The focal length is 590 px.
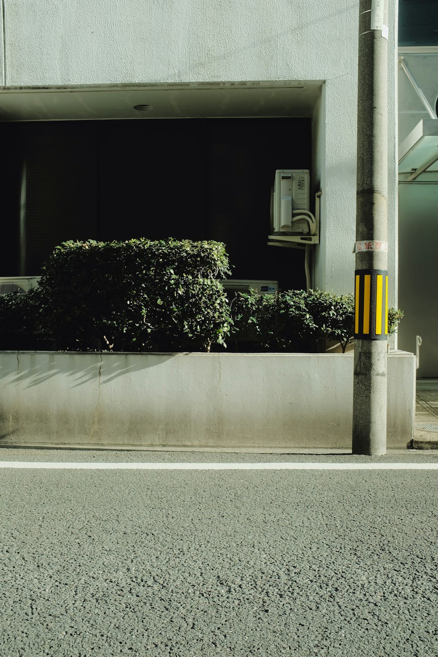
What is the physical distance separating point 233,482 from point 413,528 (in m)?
1.55

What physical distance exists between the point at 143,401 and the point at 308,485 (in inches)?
89.9

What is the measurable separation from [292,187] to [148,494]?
5133mm

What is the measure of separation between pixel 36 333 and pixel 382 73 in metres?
4.75

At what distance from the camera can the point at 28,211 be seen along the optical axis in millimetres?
9398

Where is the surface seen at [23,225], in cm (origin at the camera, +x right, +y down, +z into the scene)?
(-311, -164, 942)

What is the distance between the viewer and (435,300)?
1019cm

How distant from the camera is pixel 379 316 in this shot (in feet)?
19.1

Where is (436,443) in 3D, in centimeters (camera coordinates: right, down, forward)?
(228, 120, 621)

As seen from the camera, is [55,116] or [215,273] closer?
[215,273]

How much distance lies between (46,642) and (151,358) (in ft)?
13.2

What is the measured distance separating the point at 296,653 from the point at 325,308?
4.64 m

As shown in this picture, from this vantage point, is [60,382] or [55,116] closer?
[60,382]

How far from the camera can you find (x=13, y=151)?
31.1 feet

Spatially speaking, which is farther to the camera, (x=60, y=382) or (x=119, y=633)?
(x=60, y=382)

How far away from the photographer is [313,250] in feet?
28.2

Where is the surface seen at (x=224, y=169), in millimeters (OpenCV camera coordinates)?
(86, -2491, 9250)

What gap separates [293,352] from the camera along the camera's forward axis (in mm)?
6793

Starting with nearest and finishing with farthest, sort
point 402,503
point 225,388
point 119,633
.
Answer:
point 119,633 → point 402,503 → point 225,388

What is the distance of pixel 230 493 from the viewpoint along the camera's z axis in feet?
14.9

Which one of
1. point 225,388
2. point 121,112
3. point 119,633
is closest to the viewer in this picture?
point 119,633

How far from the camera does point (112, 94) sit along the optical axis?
826cm

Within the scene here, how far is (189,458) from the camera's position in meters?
5.75
